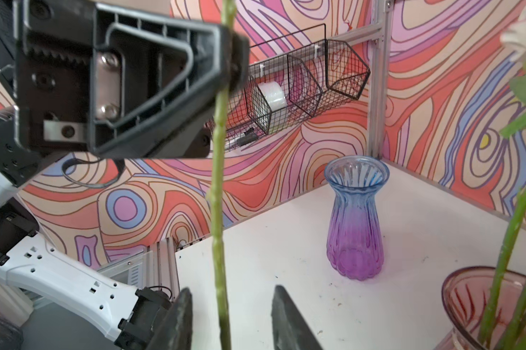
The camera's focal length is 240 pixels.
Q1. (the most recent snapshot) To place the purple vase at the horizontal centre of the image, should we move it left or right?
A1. left

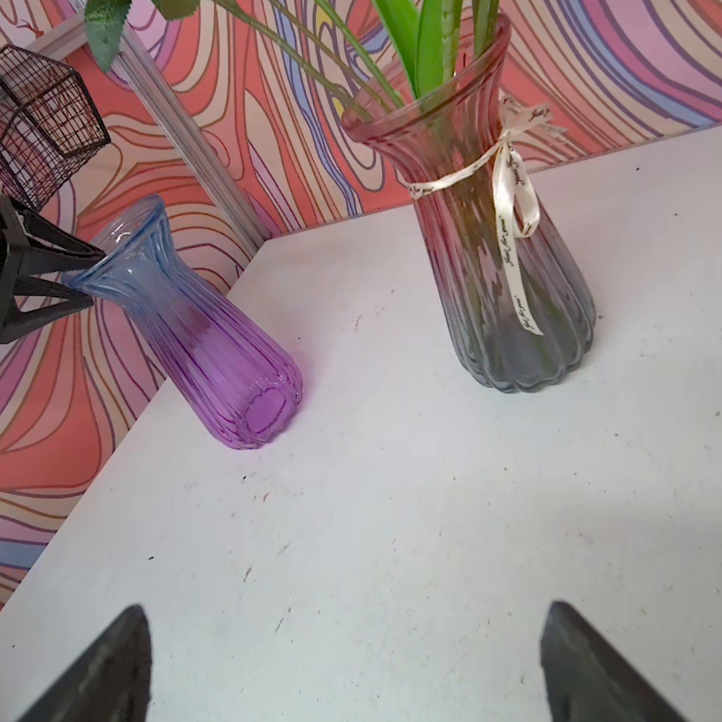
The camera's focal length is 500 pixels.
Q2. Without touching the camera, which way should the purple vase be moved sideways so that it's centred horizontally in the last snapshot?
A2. right

